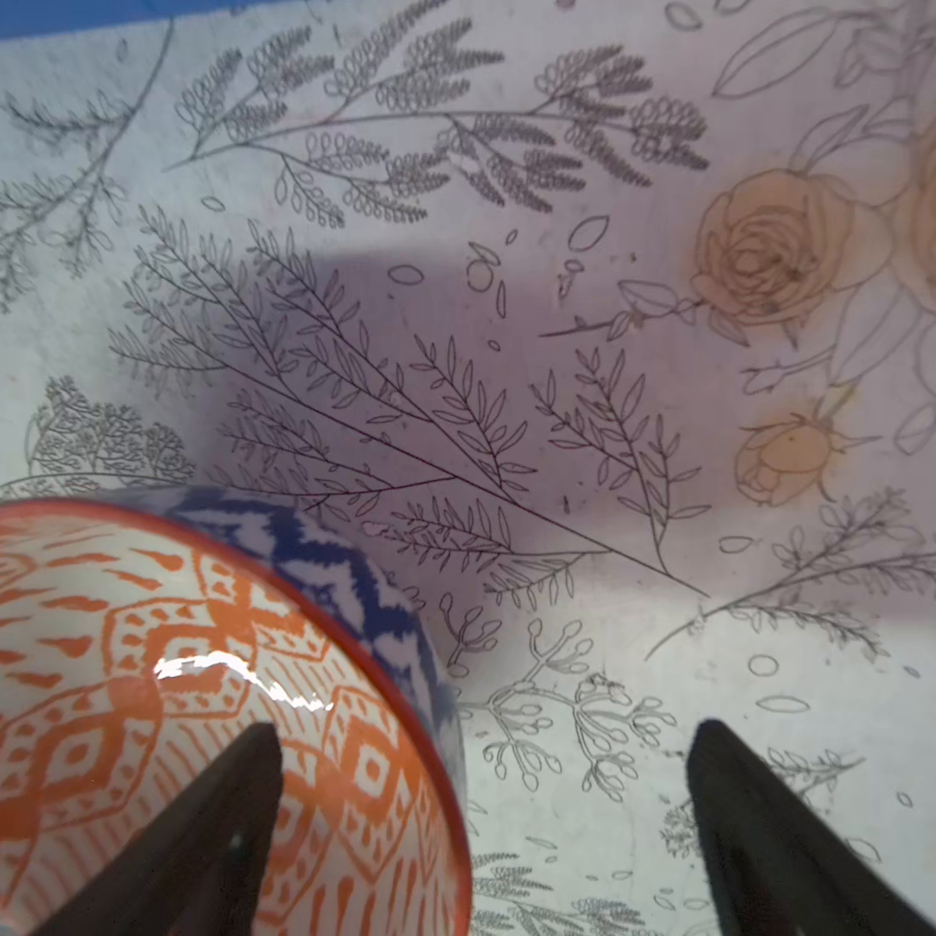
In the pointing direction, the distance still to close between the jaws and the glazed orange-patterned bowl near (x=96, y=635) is 0.036 metres.
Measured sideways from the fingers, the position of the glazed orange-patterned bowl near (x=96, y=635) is 0.094 metres to the left.
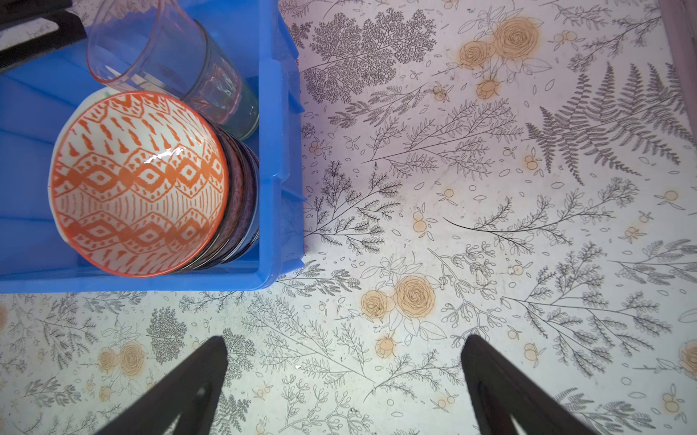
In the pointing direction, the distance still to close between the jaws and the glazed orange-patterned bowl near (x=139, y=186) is 0.131 metres.
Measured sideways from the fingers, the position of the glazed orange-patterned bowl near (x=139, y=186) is 0.168 metres to the left.
